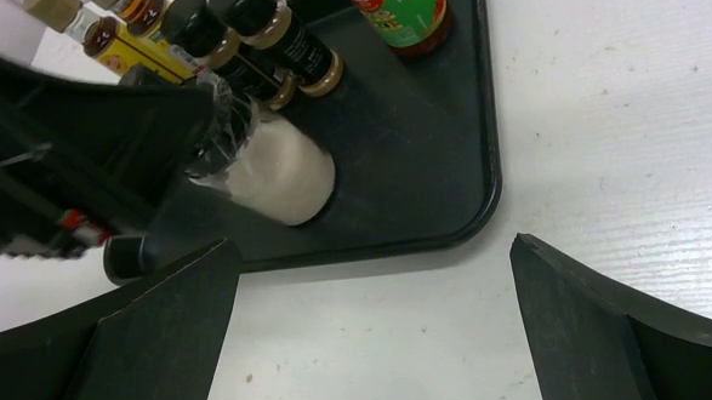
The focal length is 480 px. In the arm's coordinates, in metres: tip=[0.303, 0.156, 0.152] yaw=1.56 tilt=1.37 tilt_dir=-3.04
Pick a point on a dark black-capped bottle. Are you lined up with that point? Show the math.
Dark black-capped bottle: at (244, 3)
Going straight down, the gripper lands at: (502, 321)
Gap right in the image ≈ -0.107 m
Gap up in the image ≈ 0.185 m
Image right, in the arm's axes = (cos(yaw), sin(yaw)) = (cos(1.56), sin(1.56)) = (0.011, 1.000)
Image up, in the arm's axes = (-sin(yaw), cos(yaw)) = (-1.000, 0.011)
Move = gap right × image right + gap up × image up = -0.107 × (0.011, 1.000) + 0.185 × (-1.000, 0.011) = (-0.186, -0.105) m
New position = tip + move = (0.303, 0.156) + (-0.186, -0.105) = (0.117, 0.051) m
Length of the move = √((-0.186)² + (-0.105)²) = 0.214 m
Lined up (within 0.02 m)? 0.214 ≥ 0.02, so no
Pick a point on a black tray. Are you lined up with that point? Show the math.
Black tray: at (405, 127)
Going straight down, the gripper lands at: (502, 321)
Gap right in the image ≈ -0.050 m
Gap up in the image ≈ 0.134 m
Image right, in the arm's axes = (cos(yaw), sin(yaw)) = (cos(1.56), sin(1.56)) = (0.011, 1.000)
Image up, in the arm's axes = (-sin(yaw), cos(yaw)) = (-1.000, 0.011)
Move = gap right × image right + gap up × image up = -0.050 × (0.011, 1.000) + 0.134 × (-1.000, 0.011) = (-0.135, -0.049) m
New position = tip + move = (0.303, 0.156) + (-0.135, -0.049) = (0.168, 0.107) m
Length of the move = √((-0.135)² + (-0.049)²) = 0.144 m
Lined up (within 0.02 m)? 0.144 ≥ 0.02, so no
